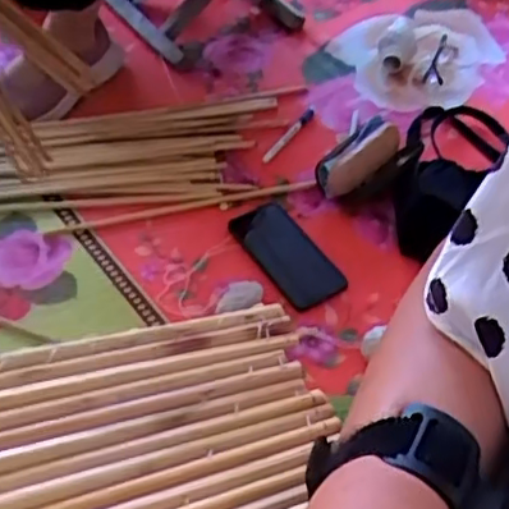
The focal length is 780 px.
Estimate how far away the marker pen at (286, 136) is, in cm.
107.0
